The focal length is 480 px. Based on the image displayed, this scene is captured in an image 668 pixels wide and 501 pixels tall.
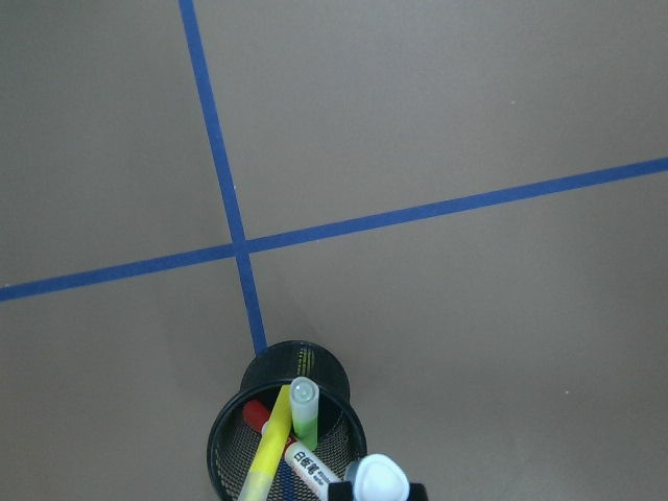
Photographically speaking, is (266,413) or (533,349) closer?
(266,413)

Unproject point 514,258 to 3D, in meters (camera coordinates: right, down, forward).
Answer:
(0.135, 0.007, 0.363)

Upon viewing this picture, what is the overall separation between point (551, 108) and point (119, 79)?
31.6 centimetres

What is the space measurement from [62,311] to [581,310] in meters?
0.389

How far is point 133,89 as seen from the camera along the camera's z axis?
345 millimetres

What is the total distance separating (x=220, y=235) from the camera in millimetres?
354

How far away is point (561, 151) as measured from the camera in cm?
35.9

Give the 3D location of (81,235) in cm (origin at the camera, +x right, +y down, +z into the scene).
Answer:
(-18.4, -1.0, 35.0)

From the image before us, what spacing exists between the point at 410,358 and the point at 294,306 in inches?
3.79

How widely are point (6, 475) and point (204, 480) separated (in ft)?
0.484

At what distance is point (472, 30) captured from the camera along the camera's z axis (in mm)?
351

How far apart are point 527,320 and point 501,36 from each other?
21.3 cm

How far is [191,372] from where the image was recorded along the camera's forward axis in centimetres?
36.0

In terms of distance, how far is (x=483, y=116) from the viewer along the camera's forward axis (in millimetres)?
355

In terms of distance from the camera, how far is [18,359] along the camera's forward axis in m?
0.354

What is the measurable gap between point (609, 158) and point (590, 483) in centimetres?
25.4

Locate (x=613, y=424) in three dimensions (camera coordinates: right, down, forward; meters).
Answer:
(0.218, 0.137, 0.375)

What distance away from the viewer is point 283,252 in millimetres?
356

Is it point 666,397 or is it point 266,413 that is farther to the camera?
point 666,397

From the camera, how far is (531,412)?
371 mm
